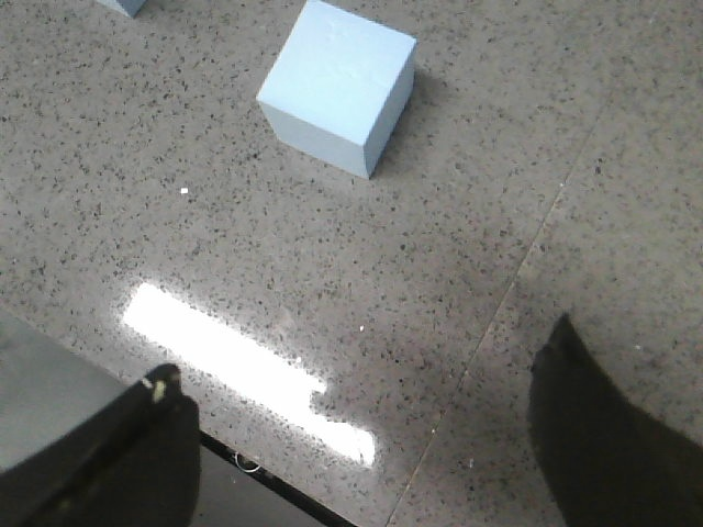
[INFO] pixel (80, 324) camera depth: 312 mm
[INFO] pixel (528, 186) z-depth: 308 mm
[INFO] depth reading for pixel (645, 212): 301 mm
